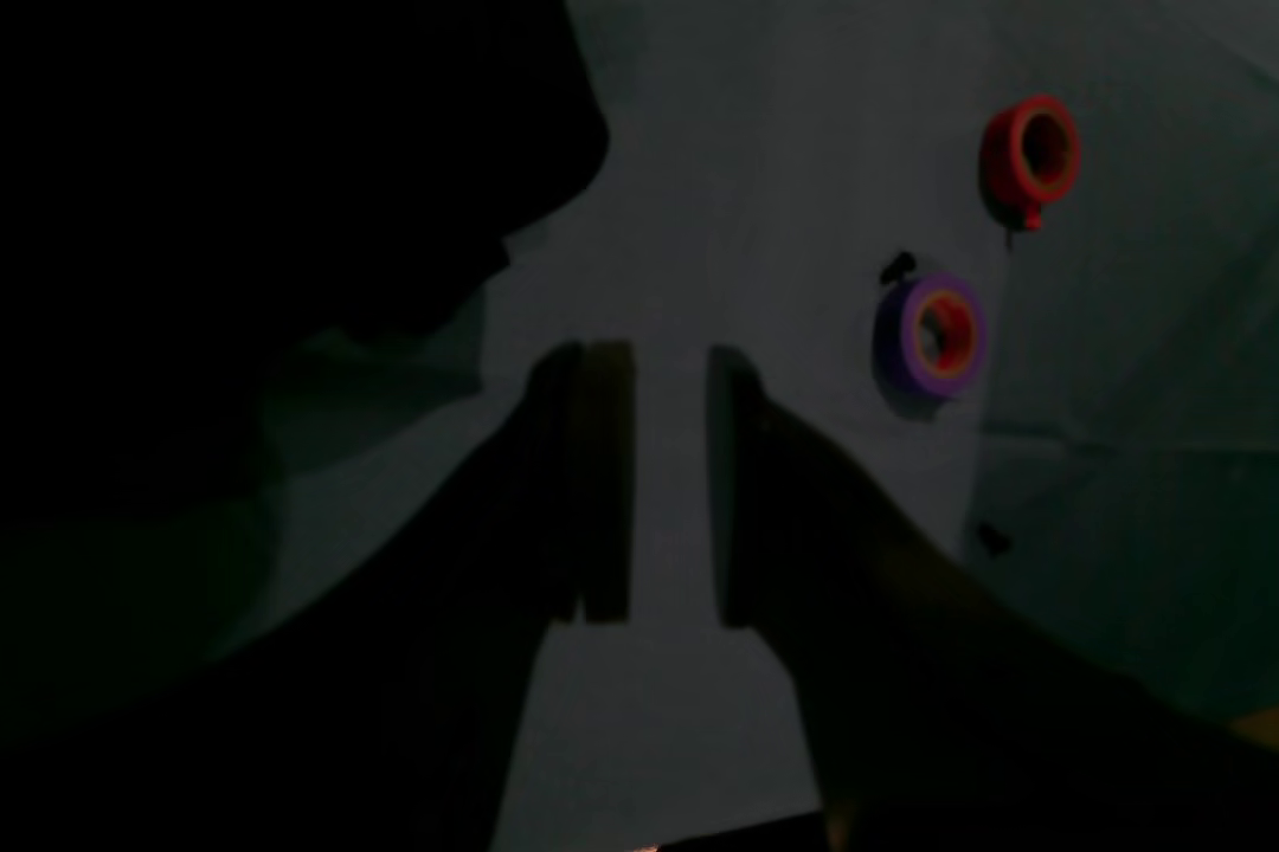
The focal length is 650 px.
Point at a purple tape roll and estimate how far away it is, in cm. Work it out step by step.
Pixel: (927, 333)
Endpoints: (930, 275), (930, 395)
Size in the image = 395 - 275 = 120 px
Physical size: about 4.9 cm
Depth = focal length * physical size / size in the image = 650 * 4.9 / 120 = 26.5 cm
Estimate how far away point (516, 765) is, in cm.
20.2
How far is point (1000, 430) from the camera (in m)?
0.309
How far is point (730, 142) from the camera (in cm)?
23.2
